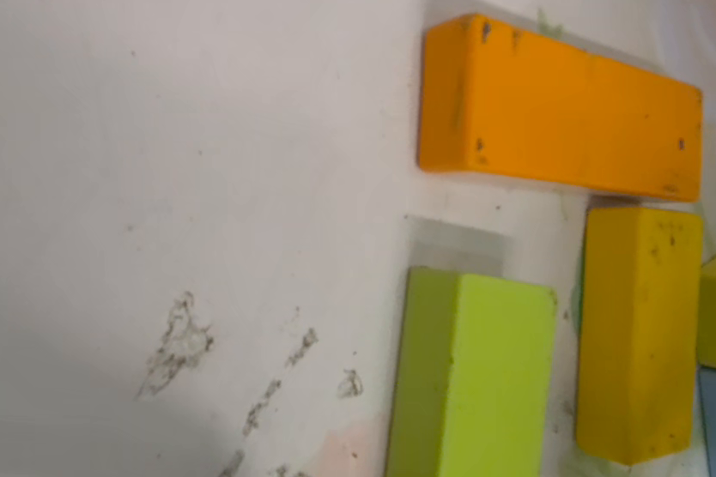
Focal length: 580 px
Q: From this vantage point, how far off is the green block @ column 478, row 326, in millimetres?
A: 111 millimetres
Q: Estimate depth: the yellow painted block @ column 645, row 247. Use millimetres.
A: 139 millimetres
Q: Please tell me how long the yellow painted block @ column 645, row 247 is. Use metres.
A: 0.058 metres
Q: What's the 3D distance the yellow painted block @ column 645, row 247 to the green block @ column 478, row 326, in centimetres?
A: 5.9 centimetres
